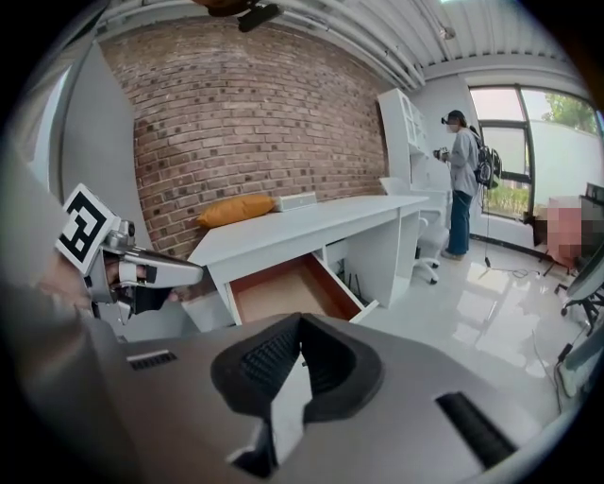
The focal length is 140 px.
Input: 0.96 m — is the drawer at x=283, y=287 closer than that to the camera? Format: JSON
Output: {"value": true}
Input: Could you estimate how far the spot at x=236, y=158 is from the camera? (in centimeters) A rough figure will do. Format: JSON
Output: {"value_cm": 70}
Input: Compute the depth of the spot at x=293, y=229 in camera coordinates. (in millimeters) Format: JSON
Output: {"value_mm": 363}
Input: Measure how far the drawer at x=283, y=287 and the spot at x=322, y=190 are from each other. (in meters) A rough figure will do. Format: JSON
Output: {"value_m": 0.83}
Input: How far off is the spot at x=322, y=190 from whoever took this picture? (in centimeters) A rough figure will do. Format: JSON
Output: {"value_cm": 105}
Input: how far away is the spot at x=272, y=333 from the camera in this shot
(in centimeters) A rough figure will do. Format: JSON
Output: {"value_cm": 8}
